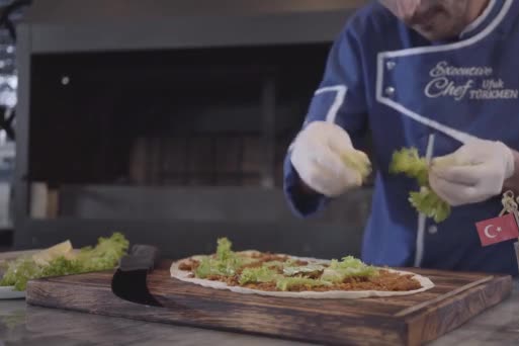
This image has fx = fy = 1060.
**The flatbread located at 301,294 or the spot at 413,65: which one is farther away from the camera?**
the spot at 413,65

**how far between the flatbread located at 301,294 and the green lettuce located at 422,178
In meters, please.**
0.35 metres

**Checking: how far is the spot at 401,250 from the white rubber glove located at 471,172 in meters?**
0.30 metres

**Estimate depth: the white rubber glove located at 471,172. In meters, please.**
1.39 metres

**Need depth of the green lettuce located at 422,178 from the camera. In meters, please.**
1.47 metres

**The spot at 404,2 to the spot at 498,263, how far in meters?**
0.42 metres

